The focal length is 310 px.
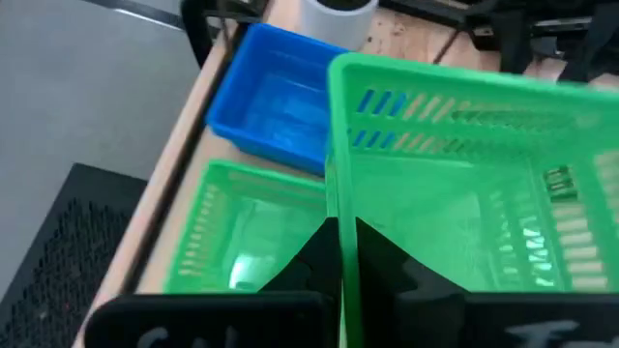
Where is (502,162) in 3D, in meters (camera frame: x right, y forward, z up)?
(0.107, 0.176, 0.008)

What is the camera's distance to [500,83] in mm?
127

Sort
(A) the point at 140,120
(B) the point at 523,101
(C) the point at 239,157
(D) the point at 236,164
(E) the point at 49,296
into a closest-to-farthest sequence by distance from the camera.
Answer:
(B) the point at 523,101, (D) the point at 236,164, (C) the point at 239,157, (E) the point at 49,296, (A) the point at 140,120

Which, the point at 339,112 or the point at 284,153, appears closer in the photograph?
the point at 339,112

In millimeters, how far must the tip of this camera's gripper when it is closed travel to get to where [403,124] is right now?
67

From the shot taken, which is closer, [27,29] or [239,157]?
[239,157]

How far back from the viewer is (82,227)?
0.571 meters

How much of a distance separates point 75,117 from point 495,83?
1456mm

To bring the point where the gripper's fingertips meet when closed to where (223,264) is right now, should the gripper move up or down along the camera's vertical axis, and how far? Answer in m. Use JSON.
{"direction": "down", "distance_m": 0.061}

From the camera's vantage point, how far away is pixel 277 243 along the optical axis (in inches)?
11.72

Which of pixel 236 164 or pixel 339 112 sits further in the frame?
pixel 236 164

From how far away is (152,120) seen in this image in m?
1.219

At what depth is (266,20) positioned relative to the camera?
0.437 metres

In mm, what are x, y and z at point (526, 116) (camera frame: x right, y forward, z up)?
(100, 145, 28)

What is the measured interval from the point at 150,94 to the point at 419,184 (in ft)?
4.397

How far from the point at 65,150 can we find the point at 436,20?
129.7cm

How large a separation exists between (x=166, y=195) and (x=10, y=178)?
1.185 meters

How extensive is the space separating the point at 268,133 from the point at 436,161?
0.185 m

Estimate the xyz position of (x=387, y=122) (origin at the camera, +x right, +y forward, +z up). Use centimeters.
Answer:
(3.5, 14.7, 2.6)

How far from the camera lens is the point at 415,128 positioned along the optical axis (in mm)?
151

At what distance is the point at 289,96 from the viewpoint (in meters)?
0.332

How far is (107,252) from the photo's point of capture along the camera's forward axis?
56.2 cm

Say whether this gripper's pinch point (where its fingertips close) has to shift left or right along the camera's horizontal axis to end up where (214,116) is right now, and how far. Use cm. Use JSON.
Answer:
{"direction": "left", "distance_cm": 9.1}

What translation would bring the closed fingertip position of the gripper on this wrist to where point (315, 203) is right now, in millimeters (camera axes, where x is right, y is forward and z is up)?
(-7, 179, -5)

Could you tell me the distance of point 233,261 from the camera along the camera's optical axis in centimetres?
28.8

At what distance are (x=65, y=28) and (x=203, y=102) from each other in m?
1.408

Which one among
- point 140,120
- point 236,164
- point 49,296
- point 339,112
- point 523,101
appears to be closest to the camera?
point 339,112
